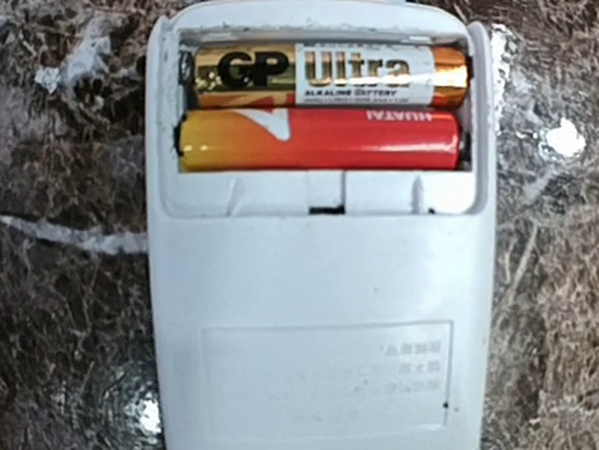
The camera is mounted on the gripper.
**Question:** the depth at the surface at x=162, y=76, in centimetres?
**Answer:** Roughly 7 cm from the viewpoint.

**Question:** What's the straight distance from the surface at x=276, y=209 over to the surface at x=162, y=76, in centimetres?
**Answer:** 3 cm or so.

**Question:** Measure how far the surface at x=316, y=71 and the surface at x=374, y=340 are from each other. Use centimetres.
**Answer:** That's roughly 4 cm.

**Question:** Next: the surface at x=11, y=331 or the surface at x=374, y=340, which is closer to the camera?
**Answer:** The surface at x=374, y=340 sits closer.

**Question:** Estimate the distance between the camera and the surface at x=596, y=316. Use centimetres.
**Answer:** I'd estimate 11 cm.

